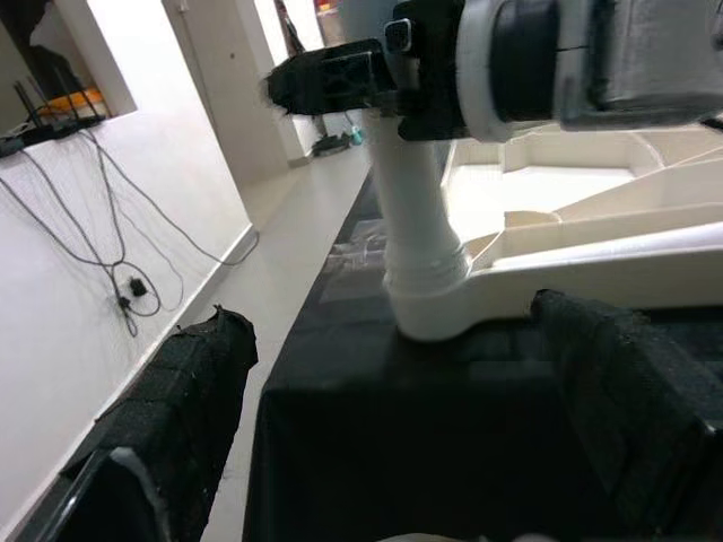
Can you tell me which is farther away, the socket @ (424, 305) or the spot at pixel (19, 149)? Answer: The spot at pixel (19, 149) is the farther one.
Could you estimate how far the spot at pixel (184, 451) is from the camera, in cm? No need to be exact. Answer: About 7 centimeters.
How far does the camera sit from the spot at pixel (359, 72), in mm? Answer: Approximately 172 millimeters.
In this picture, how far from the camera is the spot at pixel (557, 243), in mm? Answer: That's 307 millimeters.
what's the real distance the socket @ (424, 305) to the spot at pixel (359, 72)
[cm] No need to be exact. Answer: Best guess: 14 centimeters.
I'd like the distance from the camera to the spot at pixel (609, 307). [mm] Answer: Maybe 87 millimeters.
